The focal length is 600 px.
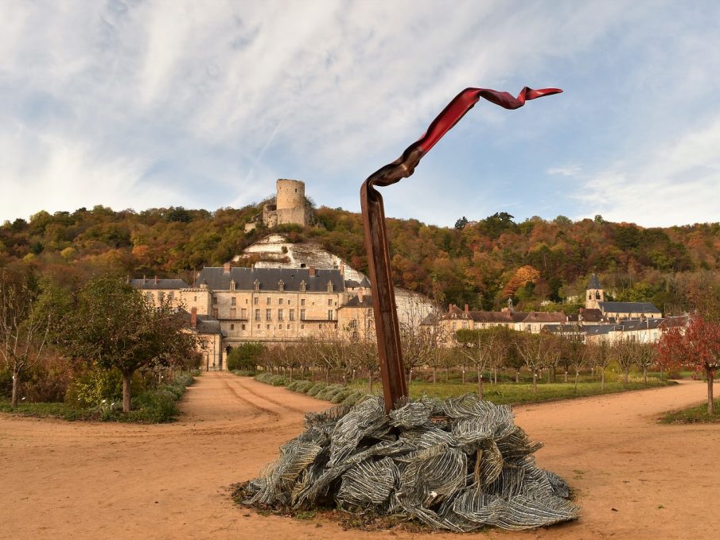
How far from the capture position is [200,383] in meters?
39.7

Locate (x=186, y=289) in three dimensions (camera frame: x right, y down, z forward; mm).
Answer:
(-22461, 2592, 77951)

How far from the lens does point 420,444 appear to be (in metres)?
7.32

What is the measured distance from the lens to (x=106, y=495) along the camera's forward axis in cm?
817

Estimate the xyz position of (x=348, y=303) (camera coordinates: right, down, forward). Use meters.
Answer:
(-1.42, 4.31, 77.09)

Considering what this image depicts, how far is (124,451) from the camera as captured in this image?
1223 centimetres

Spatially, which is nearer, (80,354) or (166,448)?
(166,448)

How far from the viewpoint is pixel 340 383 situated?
34987mm

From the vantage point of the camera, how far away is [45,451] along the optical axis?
12161mm

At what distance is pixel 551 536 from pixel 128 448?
9387mm

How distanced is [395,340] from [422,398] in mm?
931

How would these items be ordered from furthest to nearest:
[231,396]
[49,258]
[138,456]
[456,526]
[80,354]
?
1. [49,258]
2. [231,396]
3. [80,354]
4. [138,456]
5. [456,526]

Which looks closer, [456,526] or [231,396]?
[456,526]

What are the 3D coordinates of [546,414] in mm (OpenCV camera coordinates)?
(6129, 4767, 19617)

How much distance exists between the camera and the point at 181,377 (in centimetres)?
3901

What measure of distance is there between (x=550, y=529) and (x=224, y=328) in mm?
75487

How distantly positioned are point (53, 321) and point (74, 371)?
2.43 metres

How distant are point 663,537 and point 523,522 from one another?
1.38m

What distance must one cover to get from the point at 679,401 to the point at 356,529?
20778mm

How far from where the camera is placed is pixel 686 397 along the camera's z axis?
82.4 ft

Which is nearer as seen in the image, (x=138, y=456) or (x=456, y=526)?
(x=456, y=526)

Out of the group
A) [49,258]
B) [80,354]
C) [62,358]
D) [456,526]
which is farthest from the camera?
[49,258]

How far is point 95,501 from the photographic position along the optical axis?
7.85 m
